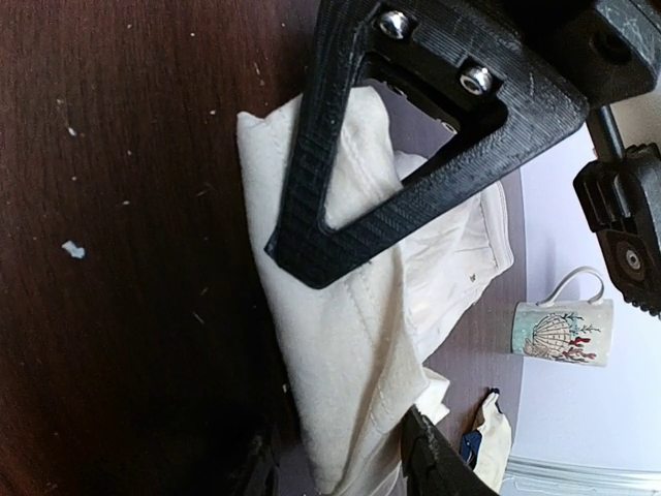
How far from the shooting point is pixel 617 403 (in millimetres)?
448

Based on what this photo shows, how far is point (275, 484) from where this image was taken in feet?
0.295

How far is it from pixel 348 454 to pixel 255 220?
0.230 feet

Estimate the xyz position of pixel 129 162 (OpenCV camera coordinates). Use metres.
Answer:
(-0.044, -0.018, 0.065)

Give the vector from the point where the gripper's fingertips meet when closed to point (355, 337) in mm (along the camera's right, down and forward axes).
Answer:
(4, -31, -4)

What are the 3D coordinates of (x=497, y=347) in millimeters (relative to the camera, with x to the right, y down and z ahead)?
(175, 110, 341)

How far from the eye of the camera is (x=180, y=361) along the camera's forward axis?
0.075 m

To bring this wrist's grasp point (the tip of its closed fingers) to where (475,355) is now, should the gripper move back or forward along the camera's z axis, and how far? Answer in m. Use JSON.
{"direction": "forward", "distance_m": 0.176}

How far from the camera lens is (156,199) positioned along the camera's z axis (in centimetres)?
7.1

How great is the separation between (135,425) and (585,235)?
0.575 metres

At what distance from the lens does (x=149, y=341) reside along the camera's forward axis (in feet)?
0.225

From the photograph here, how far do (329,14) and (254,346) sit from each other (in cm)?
8.5

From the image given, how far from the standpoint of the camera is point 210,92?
0.264 feet

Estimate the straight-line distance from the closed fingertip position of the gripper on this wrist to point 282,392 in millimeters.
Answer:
22

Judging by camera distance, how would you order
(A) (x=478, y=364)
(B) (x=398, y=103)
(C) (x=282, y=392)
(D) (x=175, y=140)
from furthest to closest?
(A) (x=478, y=364) → (B) (x=398, y=103) → (C) (x=282, y=392) → (D) (x=175, y=140)

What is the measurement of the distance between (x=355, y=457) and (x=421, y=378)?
0.098 ft

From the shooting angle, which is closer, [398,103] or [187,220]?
[187,220]

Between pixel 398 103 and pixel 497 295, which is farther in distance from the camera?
pixel 497 295

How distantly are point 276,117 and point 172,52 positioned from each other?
0.032 m

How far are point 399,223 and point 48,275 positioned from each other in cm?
7.6

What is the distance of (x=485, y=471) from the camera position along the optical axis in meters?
0.277

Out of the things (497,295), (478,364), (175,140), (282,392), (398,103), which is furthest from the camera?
(497,295)

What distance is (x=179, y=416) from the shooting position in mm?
73

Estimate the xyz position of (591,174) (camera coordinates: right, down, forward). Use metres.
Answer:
(0.079, -0.022, 0.087)

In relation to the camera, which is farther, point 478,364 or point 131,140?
point 478,364

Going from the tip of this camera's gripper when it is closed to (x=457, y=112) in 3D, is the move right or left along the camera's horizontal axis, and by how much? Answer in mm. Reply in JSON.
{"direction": "right", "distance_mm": 32}

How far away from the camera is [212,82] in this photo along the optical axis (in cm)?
8.1
